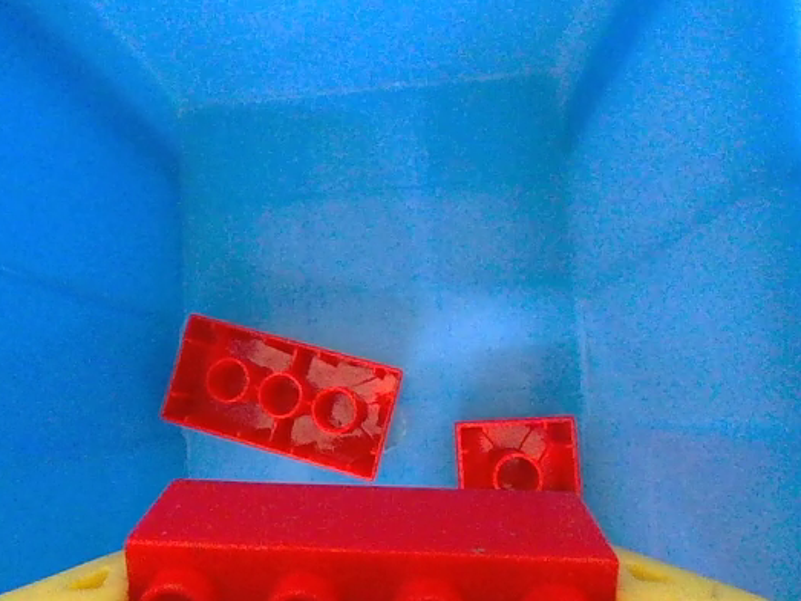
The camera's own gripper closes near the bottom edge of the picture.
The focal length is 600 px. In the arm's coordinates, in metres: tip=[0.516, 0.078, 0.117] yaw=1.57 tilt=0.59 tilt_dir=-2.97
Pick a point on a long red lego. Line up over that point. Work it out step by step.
Long red lego: at (270, 393)
Spot straight below the gripper: (362, 583)
Gap right in the picture ≈ -0.033 m
Gap up in the picture ≈ 0.035 m
Picture right, in the arm's axes = (cos(yaw), sin(yaw)) = (cos(1.57), sin(1.57)) = (0.001, 1.000)
Picture up, in the arm's axes = (-sin(yaw), cos(yaw)) = (-1.000, 0.001)
Move = gap right × picture right + gap up × picture up = -0.033 × (0.001, 1.000) + 0.035 × (-1.000, 0.001) = (-0.035, -0.033) m
Target = tip + move = (0.516, 0.078) + (-0.035, -0.033) = (0.481, 0.045) m
Distance to move = √((-0.035)² + (-0.033)²) = 0.048 m
Already lined up (within 0.02 m)? 0.048 ≥ 0.02, so no
